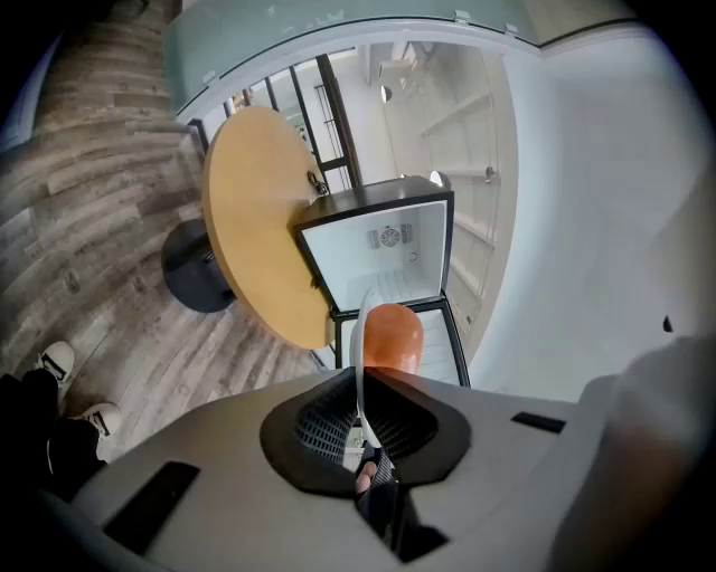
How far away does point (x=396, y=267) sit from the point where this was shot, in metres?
0.801 metres.
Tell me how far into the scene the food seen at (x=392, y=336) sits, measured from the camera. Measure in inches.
4.6 inches.
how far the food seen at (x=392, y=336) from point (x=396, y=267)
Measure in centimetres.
71.2 centimetres.
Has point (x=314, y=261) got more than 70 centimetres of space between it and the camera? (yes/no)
No.
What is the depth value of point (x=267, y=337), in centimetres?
123.7 centimetres.
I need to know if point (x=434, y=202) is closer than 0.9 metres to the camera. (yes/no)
Yes.
